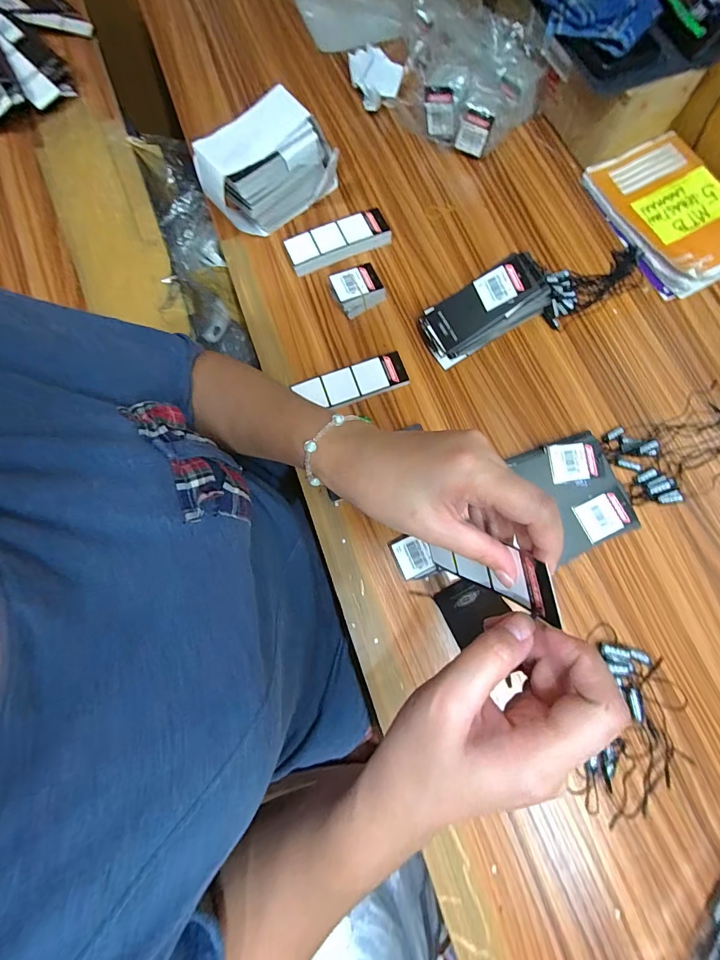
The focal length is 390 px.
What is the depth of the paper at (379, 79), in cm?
50.6
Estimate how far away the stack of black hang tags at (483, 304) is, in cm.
40.8
